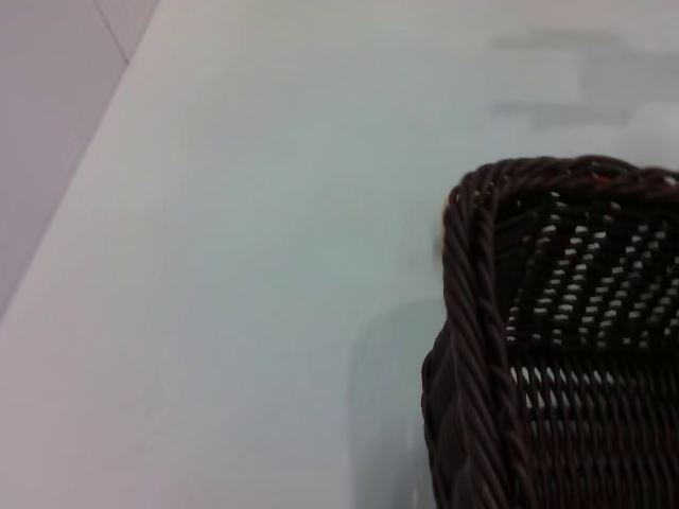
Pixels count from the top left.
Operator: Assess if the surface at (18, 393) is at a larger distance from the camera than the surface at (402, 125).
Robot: no
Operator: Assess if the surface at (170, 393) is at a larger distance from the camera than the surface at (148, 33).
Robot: no
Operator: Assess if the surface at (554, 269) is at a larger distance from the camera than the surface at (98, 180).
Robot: no
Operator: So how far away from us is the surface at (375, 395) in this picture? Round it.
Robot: ~39 centimetres
